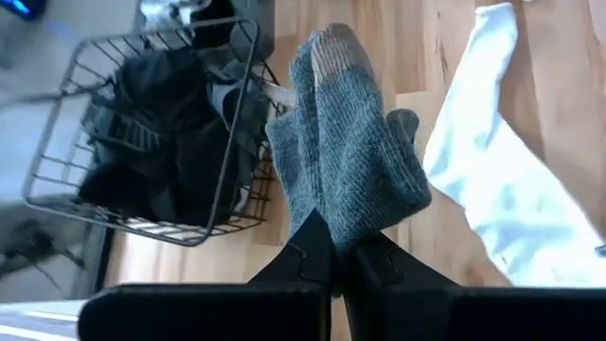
Ranking the grey sock at (x=346, y=162) and point (x=185, y=64) by distance from the camera, which comes out farther? Answer: point (x=185, y=64)
Tell me the distance from the viewpoint to point (x=337, y=169). (Unit: mm) Answer: 94
What's the depth of point (x=405, y=91) in this frame? (Unit: mm) Answer: 354
Point (x=543, y=197): more than 130 millimetres from the lens or not? Answer yes or no. Answer: yes
